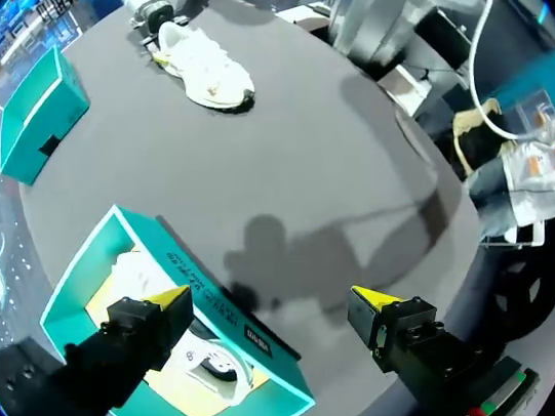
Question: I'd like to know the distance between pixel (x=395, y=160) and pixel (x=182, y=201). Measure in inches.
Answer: My estimate is 18.0 in.

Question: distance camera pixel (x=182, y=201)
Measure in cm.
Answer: It's 36.5 cm away.

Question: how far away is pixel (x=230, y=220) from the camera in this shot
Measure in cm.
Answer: Looks like 37.1 cm.

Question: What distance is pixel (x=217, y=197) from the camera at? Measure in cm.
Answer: Its depth is about 37.5 cm.

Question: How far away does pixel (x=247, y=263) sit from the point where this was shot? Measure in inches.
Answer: Roughly 14.2 in.

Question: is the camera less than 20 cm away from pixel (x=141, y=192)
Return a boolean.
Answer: false

